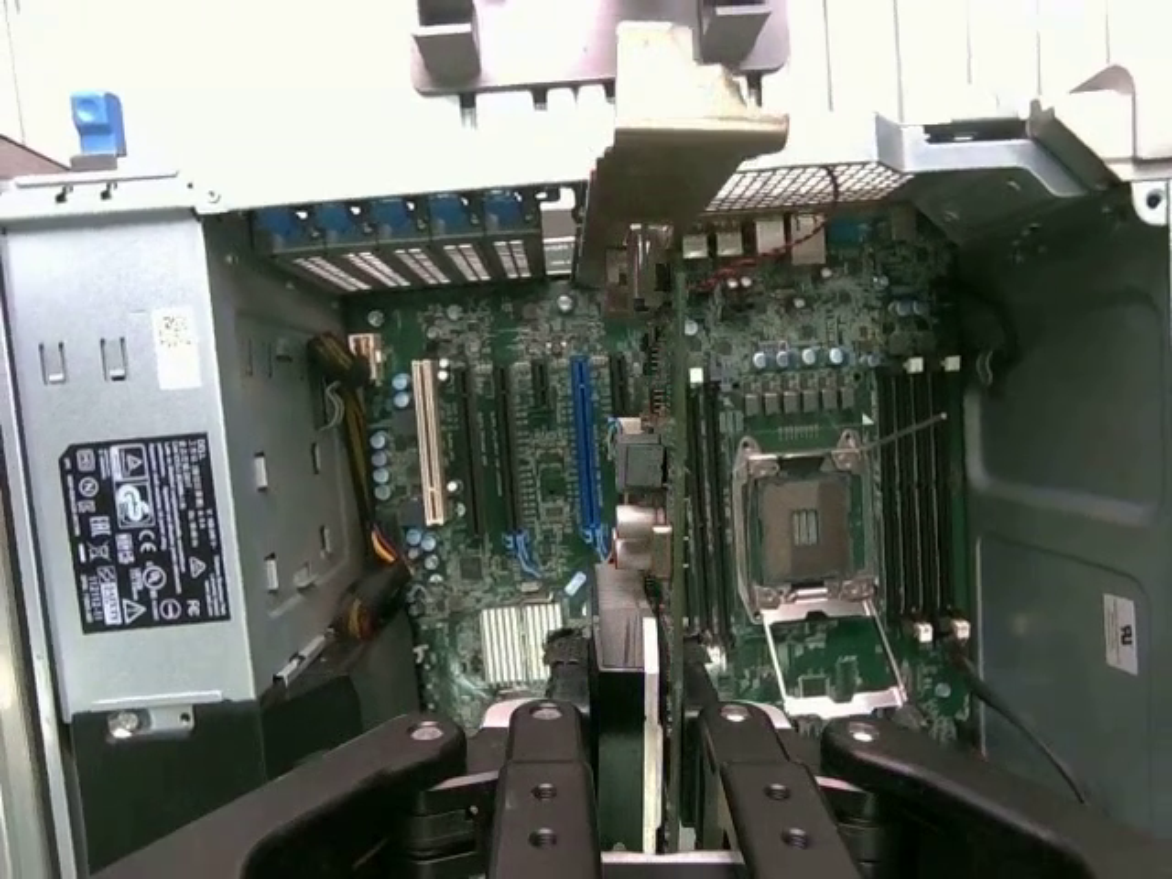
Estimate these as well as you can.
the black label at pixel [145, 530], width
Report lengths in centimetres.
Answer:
about 5.0 cm
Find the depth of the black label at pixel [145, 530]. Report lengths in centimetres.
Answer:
about 24.1 cm
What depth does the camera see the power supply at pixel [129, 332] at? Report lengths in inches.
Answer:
about 9.3 in
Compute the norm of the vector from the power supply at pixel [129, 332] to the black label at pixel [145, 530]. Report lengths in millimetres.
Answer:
about 66 mm
